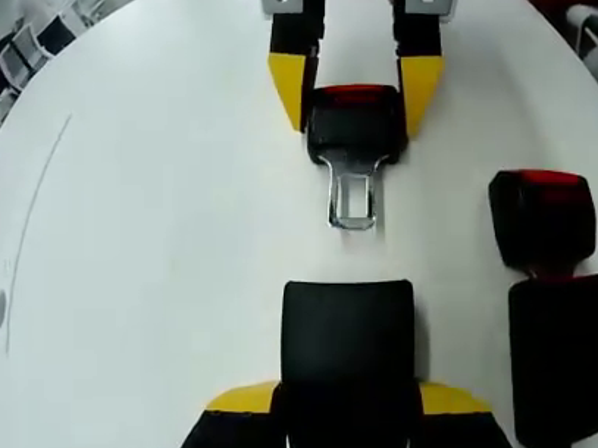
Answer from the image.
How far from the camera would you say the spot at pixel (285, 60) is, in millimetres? 150 mm
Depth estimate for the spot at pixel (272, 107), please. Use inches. 7.8 in
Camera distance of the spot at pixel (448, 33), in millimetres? 199 mm
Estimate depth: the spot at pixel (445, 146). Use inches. 6.2 in
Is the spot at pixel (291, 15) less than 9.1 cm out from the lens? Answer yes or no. no
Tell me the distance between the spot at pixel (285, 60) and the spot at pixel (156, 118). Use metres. 0.134 m
